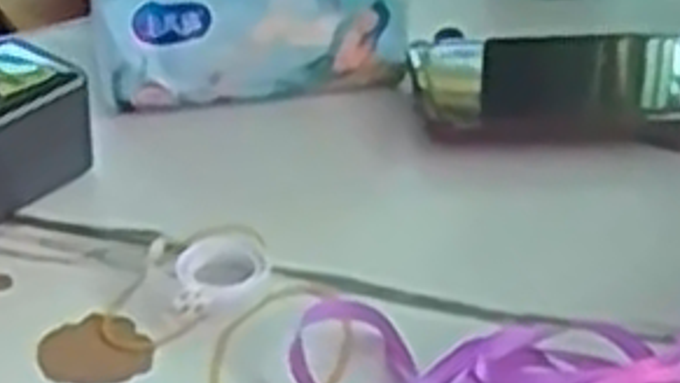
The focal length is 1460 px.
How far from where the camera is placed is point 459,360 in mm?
515

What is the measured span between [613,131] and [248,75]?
0.167 meters

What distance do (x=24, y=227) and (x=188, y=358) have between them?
0.108 metres

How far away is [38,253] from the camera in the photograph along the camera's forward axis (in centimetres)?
58.5

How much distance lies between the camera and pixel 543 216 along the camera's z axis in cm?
64.2

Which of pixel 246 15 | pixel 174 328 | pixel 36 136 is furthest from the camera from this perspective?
pixel 246 15

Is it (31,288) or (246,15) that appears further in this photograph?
(246,15)

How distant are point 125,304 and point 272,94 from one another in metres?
0.162

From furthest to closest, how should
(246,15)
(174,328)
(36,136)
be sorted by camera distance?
(246,15) > (36,136) > (174,328)

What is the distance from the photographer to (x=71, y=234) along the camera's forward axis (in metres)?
0.592

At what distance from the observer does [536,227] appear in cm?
63.8

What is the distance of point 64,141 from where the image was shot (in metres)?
0.615

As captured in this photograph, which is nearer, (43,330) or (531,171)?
(43,330)

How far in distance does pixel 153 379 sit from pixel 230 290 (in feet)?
0.163

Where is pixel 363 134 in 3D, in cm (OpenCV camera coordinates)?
(1.1, -2.6, 67.2)

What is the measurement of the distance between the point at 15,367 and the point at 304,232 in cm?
15.4

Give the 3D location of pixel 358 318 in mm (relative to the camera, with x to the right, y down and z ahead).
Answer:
(7, 48, 552)

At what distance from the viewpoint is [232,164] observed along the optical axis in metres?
0.667

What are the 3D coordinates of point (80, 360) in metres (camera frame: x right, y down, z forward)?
(-0.095, 0.062, 0.531)

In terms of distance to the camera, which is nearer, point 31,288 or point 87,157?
point 31,288

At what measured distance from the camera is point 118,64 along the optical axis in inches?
26.03

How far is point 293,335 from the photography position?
53.8 cm
